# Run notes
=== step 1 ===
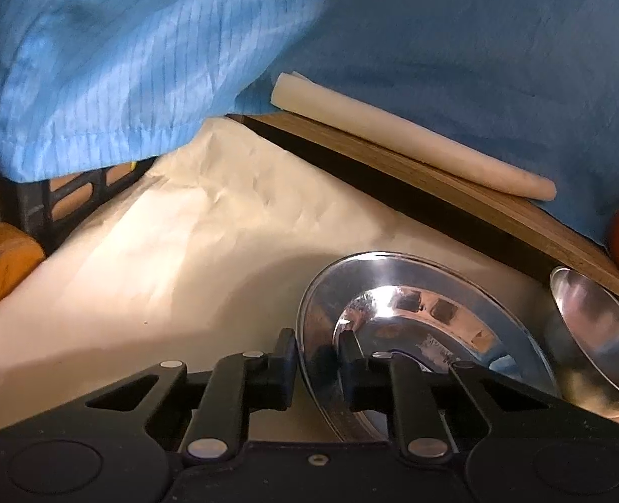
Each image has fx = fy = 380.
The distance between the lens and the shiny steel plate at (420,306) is 20.5 cm.
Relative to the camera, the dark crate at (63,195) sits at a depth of 15.8 cm.
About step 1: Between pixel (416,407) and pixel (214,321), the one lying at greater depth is pixel (214,321).
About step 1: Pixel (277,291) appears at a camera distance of 19.9 cm.
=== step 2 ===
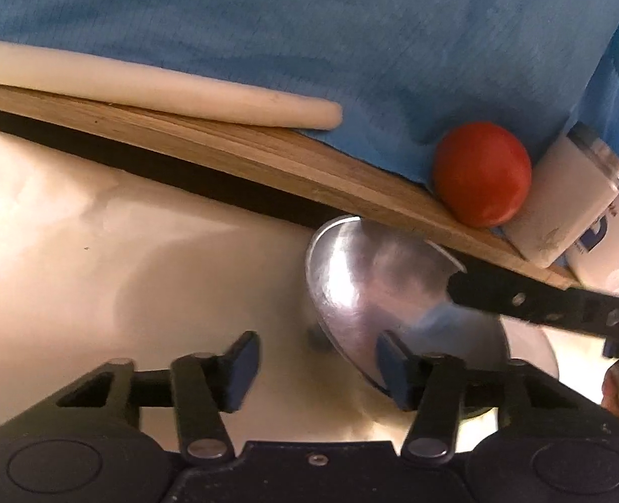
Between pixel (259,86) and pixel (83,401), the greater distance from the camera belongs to pixel (259,86).
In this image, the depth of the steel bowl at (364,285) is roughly 20.2 cm.
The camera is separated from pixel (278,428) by 15.3 cm.
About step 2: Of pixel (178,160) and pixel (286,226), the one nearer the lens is pixel (178,160).
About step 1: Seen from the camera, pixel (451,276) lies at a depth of 20.9 cm.
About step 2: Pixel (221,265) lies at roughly 20.5 cm from the camera.
